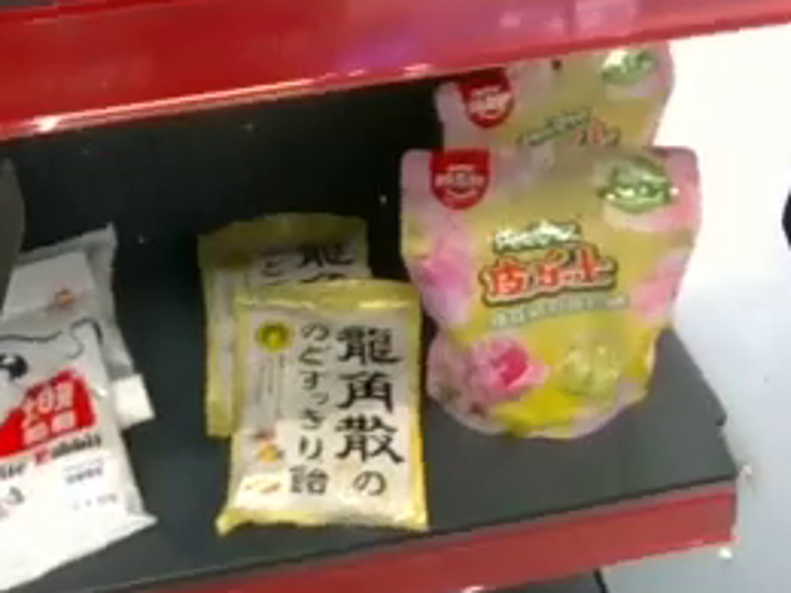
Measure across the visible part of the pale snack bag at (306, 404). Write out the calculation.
Real span ≈ 12.2 cm
Edges: (240, 406), (419, 403)
Span in pixels = √((419 - 240)² + (406 - 403)²) = 179 px
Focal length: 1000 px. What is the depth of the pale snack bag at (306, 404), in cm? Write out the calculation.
Distance from the camera = focal length · real span / span in pixels = 1000 · 12.2 / 179 = 68.2 cm
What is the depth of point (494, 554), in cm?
64.7
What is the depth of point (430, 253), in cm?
60.9
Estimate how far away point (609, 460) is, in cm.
67.0
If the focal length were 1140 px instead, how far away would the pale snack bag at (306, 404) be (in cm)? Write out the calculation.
Distance from the camera = focal length · real span / span in pixels = 1140 · 12.2 / 179 = 77.7 cm
